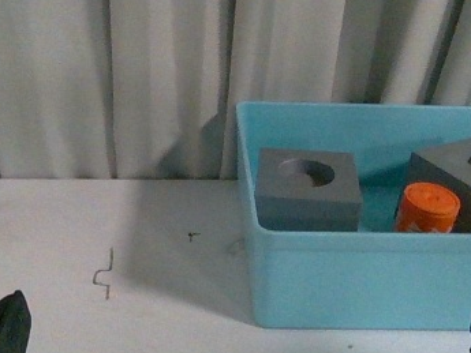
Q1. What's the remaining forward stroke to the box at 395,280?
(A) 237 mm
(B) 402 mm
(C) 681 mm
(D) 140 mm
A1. (A)

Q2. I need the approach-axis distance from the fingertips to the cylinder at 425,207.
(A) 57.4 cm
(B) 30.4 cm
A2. (B)

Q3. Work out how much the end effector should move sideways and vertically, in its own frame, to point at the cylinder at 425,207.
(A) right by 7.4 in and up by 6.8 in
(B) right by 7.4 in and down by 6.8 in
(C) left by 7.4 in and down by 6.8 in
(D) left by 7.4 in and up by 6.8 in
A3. (B)

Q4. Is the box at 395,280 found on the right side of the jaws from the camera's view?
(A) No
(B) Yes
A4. (B)

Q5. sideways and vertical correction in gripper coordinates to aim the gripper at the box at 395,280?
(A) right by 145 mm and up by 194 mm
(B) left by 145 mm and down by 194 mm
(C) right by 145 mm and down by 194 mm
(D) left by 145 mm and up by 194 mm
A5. (C)

